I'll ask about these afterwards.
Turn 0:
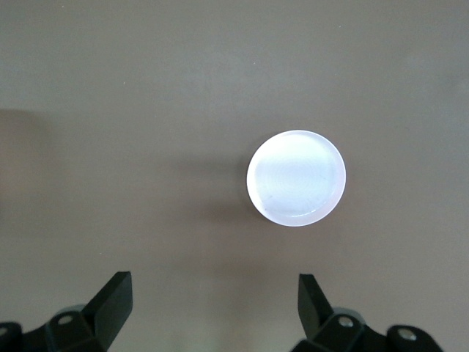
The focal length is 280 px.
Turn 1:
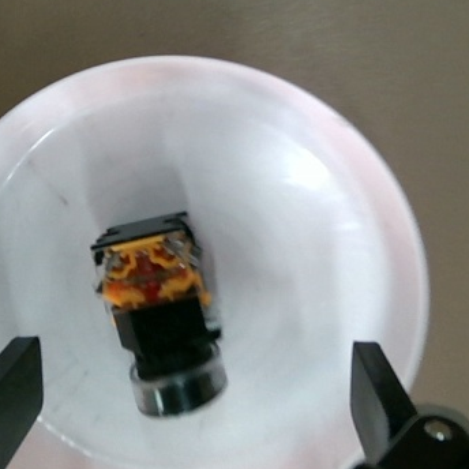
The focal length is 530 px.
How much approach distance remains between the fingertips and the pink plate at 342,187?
Approximately 4.1 cm
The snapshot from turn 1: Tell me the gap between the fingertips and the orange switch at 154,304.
Approximately 2.7 cm
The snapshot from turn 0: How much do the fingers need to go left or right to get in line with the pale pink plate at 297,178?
Right: 13.2 cm
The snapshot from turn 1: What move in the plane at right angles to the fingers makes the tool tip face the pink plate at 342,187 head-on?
Right: 5.1 cm and up: 4.6 cm
